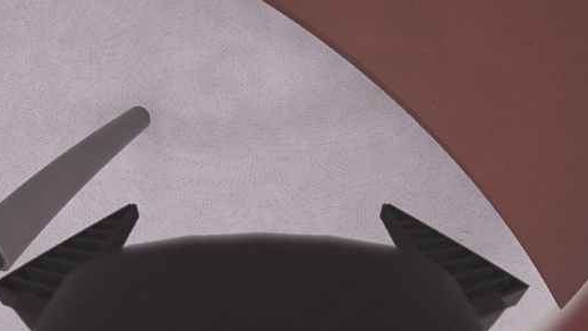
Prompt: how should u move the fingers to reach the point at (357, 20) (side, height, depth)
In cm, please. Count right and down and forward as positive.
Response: [7.6, -7.6, 14.0]

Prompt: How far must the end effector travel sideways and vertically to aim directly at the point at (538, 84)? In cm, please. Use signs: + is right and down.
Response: [32.1, -5.4]

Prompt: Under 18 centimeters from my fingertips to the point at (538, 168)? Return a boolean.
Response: False

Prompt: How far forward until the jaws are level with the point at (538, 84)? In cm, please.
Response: 14.1

